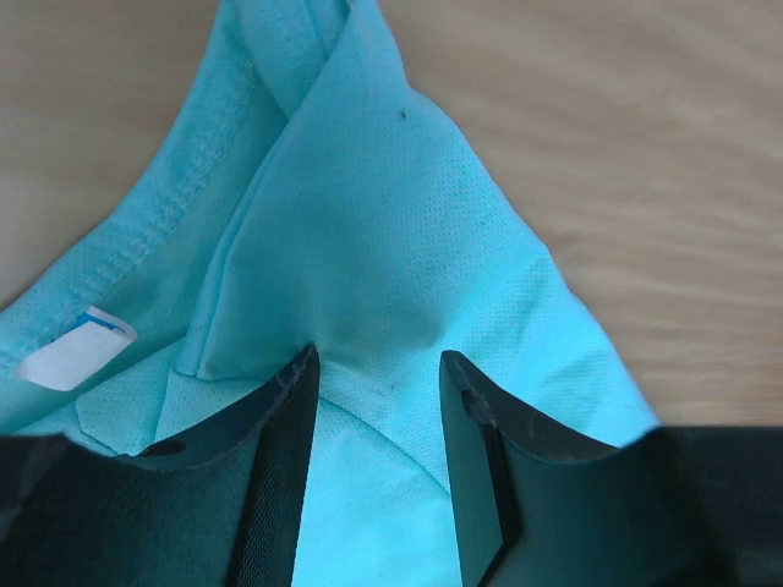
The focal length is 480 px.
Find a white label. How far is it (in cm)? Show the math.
Pixel: (64, 363)
Edge pixels: (37, 383), (118, 320)
Size in the image = sqrt((118 - 37)^2 + (383 - 320)^2) = 103 px
Actual size: about 2.7 cm
Depth = focal length * actual size / size in the image = 480 * 2.7 / 103 = 12.6 cm
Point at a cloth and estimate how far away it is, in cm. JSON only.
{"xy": [311, 204], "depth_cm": 12.6}
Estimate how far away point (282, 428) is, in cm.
8.9
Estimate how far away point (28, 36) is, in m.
0.096
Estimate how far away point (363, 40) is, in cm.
11.1
